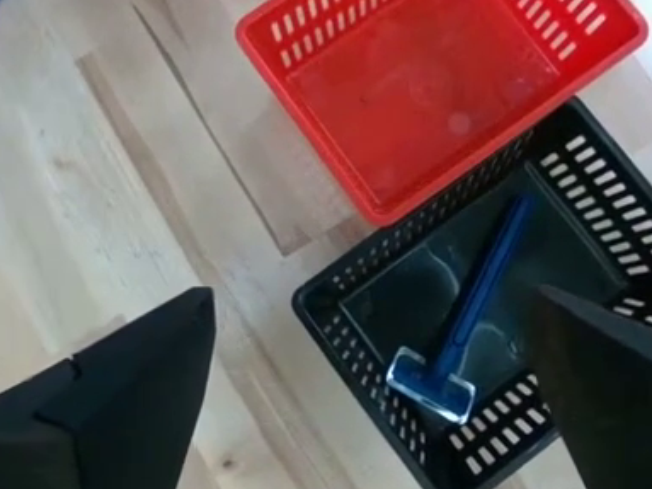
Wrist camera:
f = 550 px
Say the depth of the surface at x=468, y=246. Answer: approximately 285 mm
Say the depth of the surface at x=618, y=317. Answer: approximately 88 mm
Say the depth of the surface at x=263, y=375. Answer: approximately 287 mm
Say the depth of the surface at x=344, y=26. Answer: approximately 288 mm
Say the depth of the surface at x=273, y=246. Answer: approximately 292 mm
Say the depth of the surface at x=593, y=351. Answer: approximately 84 mm
